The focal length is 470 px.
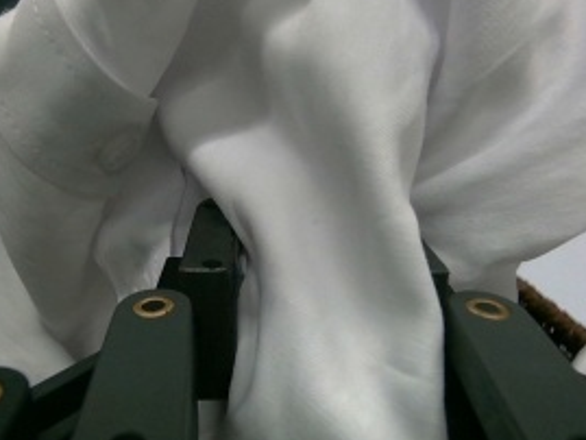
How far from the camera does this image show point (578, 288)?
38.7cm

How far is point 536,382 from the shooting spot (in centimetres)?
6.1

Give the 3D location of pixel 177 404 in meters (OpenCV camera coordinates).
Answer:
(-0.013, 0.021, 0.054)

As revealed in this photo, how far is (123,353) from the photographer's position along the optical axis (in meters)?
0.061

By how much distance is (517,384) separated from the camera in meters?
0.060

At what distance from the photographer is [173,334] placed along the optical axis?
0.214ft

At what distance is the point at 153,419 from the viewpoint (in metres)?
0.051

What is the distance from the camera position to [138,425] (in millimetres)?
50

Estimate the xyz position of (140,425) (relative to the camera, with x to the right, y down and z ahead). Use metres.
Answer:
(-0.017, 0.022, 0.050)

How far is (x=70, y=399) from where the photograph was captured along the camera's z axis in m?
0.063

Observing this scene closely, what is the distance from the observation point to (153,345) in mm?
63
